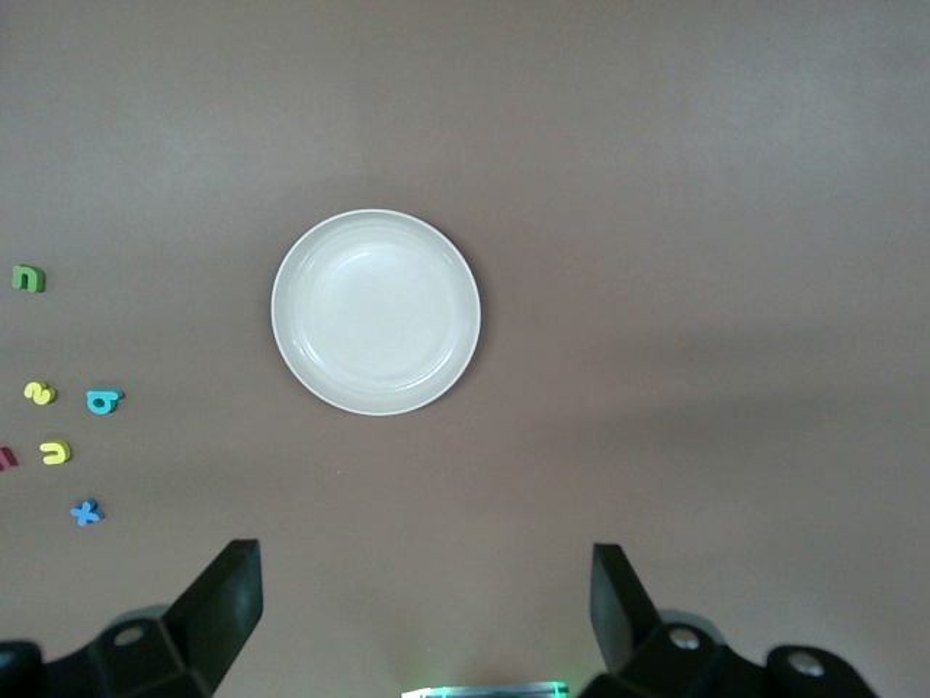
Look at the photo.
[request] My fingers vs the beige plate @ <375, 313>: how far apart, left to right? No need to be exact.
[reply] Left: 8 cm
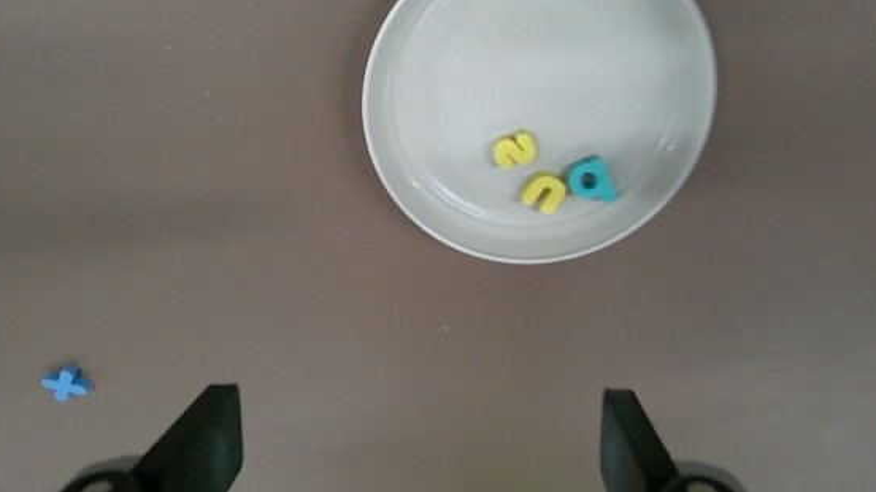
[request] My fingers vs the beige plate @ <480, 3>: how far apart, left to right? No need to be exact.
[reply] Right: 2 cm
